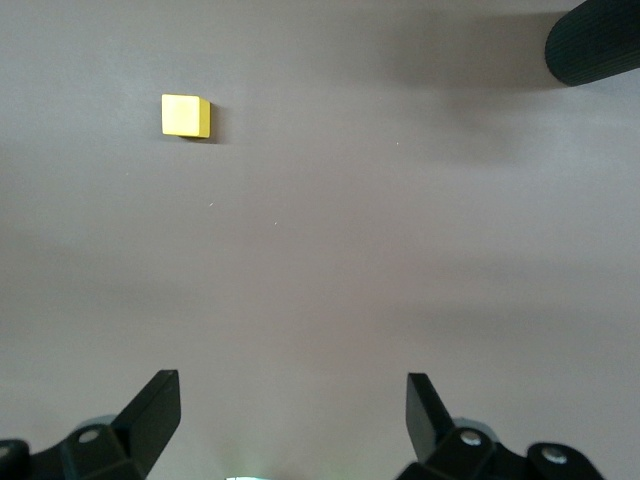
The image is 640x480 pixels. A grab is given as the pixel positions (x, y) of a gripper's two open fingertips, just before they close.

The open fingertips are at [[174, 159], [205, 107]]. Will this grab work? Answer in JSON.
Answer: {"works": false, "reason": "finger_hits_object"}

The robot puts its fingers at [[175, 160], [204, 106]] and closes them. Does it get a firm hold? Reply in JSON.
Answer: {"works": false, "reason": "finger_hits_object"}

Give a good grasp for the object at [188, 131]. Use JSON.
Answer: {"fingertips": [[182, 145], [195, 89]]}

